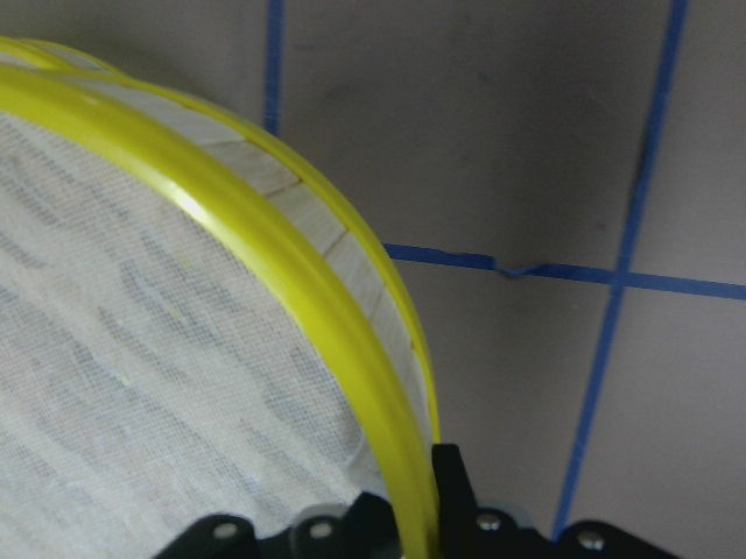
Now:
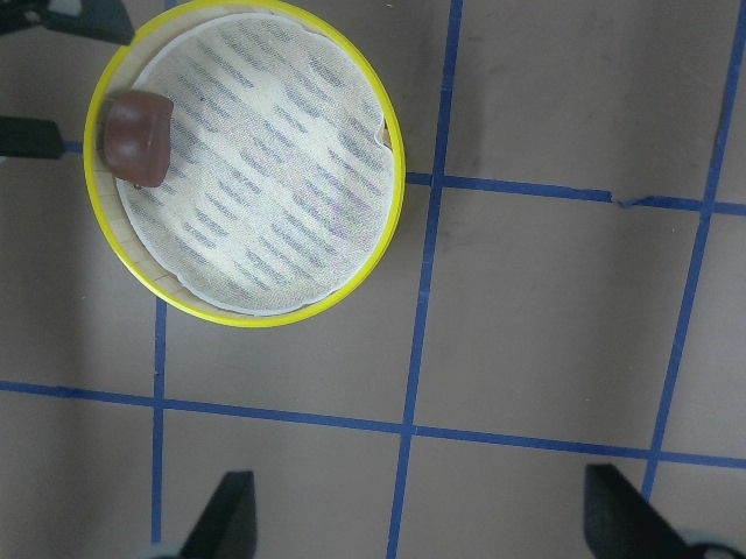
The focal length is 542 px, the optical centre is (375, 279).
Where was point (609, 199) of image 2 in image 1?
[491, 267]
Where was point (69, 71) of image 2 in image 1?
out of view
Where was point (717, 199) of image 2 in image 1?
[631, 270]
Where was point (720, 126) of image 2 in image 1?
[640, 174]
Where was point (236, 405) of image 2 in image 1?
hidden
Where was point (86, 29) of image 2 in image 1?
moved
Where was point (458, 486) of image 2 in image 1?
out of view
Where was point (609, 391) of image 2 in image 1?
[492, 495]
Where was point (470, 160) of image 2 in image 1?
hidden
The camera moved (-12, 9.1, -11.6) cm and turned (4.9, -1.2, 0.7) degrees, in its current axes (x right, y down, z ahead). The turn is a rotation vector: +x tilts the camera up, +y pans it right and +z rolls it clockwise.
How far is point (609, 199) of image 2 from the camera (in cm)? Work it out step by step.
Same point in image 1: (491, 267)
Lens distortion: small
Without the rotation = (491, 267) rotated by (-4.9, 1.2, -0.7) degrees = (503, 312)
Parallax in y = 312 − 199 = 113 px
Pixels from centre = 312 − 279 = 33 px
Depth = (focal length × move down − pixels from centre × move ahead) / parallax = (542 × 9.1 − 33 × (-11.6)) / 113 = (4932.2 − (-382.8)) / 113 = 5315 / 113 = 47.0 cm
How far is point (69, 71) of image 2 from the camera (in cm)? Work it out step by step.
Same point in image 1: out of view, so can't triangulate
Depth ≈ 47.5 cm
